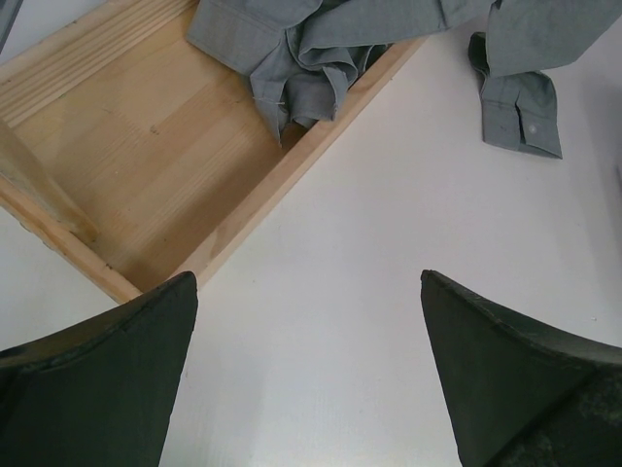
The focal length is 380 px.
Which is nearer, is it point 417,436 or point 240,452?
point 240,452

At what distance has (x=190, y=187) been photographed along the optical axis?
358 millimetres

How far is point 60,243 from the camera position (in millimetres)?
273

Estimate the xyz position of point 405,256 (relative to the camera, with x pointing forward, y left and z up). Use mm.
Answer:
(393, -95, -23)

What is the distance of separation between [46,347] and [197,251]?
218 millimetres

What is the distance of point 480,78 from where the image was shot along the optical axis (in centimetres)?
50.1

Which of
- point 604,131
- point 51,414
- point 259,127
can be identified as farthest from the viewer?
point 604,131

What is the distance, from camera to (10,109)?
1.050 feet

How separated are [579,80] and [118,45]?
2.013ft

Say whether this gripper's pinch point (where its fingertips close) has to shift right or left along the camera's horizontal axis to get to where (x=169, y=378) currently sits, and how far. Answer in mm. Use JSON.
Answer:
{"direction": "left", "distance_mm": 44}

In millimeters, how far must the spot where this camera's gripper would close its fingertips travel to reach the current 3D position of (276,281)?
209

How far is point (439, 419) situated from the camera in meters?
0.348

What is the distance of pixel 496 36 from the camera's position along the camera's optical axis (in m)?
0.429

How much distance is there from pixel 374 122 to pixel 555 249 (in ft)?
0.851

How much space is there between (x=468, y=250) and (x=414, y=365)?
14.1 centimetres

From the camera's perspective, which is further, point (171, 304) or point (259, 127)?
point (259, 127)

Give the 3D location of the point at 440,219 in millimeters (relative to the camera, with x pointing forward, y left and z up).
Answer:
(417, -140, 16)

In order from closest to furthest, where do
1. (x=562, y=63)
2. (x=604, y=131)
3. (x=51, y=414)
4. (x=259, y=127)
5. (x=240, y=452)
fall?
1. (x=51, y=414)
2. (x=240, y=452)
3. (x=259, y=127)
4. (x=562, y=63)
5. (x=604, y=131)

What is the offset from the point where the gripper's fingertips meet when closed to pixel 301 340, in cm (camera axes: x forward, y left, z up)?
(19.4, 0.9, -7.7)

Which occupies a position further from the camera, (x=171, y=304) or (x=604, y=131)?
(x=604, y=131)

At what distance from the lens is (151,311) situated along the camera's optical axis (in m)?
0.107

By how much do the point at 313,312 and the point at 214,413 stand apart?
118mm

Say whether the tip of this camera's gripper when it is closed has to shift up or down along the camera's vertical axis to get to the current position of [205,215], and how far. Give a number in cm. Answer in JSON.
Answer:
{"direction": "up", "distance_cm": 3.6}

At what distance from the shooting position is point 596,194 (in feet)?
1.582

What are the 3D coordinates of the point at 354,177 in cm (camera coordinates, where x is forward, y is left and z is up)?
(40.8, -4.3, 6.1)

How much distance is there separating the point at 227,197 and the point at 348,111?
144 millimetres

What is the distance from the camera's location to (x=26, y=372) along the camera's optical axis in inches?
2.41
